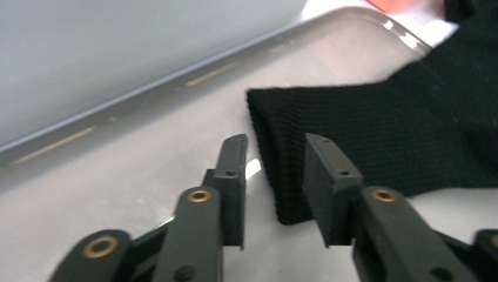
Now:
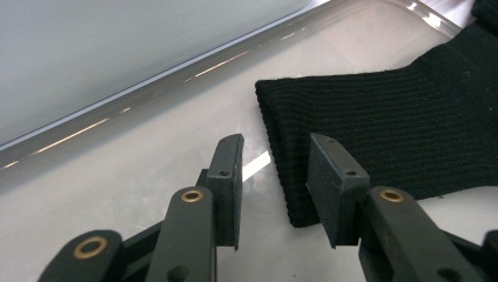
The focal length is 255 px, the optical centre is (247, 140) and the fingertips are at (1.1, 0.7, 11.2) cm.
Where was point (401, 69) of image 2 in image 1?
[379, 83]
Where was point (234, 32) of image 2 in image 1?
[225, 44]
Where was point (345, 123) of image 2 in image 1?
[328, 131]
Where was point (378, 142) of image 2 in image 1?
[358, 149]
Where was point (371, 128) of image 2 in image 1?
[351, 136]
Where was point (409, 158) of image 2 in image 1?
[384, 163]
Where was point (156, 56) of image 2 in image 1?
[149, 66]
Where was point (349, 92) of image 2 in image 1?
[332, 102]
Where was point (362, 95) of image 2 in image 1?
[343, 105]
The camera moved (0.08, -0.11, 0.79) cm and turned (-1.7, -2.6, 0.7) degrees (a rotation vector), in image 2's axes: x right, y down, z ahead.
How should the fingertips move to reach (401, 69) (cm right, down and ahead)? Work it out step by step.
In image 1: (379, 83)
Lens distortion: small
Corrected for the turn = (379, 83) rotated by (1.7, 2.6, -0.7) degrees = (394, 72)
Disparity in x = 394 - 401 = -7 px, too small to triangulate
Depth by eye ≈ 14.7 cm
Right of the camera = (x - centre x) * depth / focal length = (401 - 247) * 14.7 / 255 = 8.9 cm
Down from the camera = (y - centre y) * depth / focal length = (69 - 140) * 14.7 / 255 = -4.1 cm
Offset = (right, down, depth) - fingertips = (8.9, -4.1, 14.7) - (1.1, 0.7, 11.2) = (7.8, -4.8, 3.5) cm
Would the fingertips close on that exact spot? no
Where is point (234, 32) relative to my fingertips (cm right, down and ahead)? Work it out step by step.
In image 1: (225, 44)
Lens distortion: small
Corrected for the turn = (225, 44) rotated by (1.7, 2.6, -0.7) degrees = (235, 36)
Disparity in y = 36 - 32 = 4 px, too small to triangulate
Depth by eye ≈ 15.2 cm
Right of the camera = (x - centre x) * depth / focal length = (234 - 247) * 15.2 / 255 = -0.8 cm
Down from the camera = (y - centre y) * depth / focal length = (32 - 140) * 15.2 / 255 = -6.4 cm
Offset = (right, down, depth) - fingertips = (-0.8, -6.4, 15.2) - (1.1, 0.7, 11.2) = (-1.9, -7.1, 4.0) cm
Would the fingertips close on that exact spot? no
